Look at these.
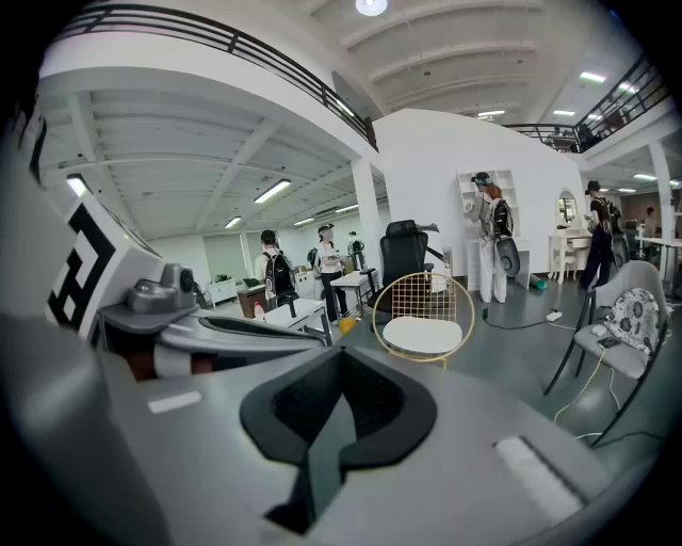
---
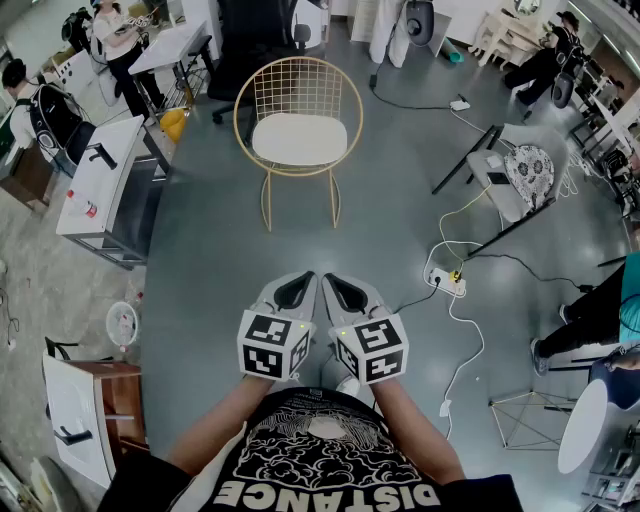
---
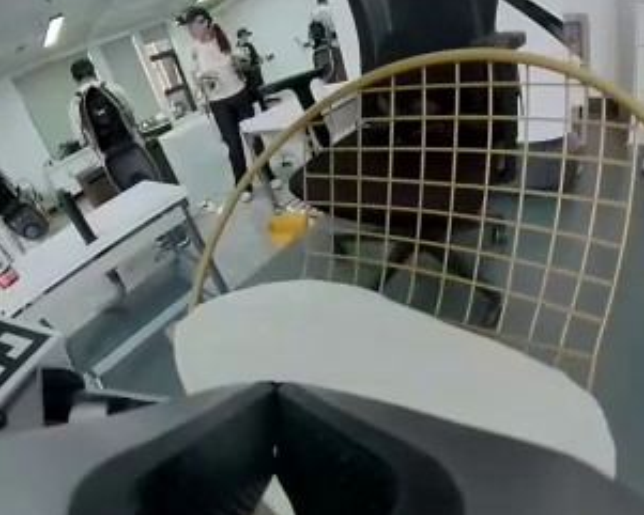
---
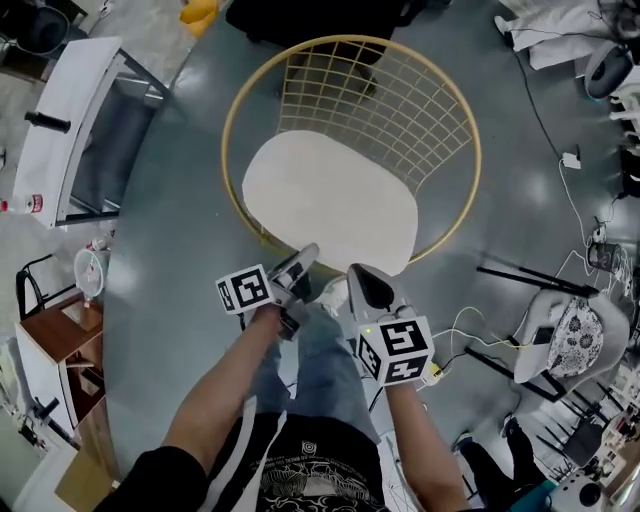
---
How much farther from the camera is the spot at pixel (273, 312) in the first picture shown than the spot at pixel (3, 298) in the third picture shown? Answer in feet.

2.2 ft

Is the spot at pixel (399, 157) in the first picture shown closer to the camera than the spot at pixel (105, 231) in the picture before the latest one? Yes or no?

No

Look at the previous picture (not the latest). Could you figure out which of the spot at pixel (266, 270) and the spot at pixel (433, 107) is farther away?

The spot at pixel (266, 270)

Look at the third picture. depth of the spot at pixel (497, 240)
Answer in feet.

~3.8 ft

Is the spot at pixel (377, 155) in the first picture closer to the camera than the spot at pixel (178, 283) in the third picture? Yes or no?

No

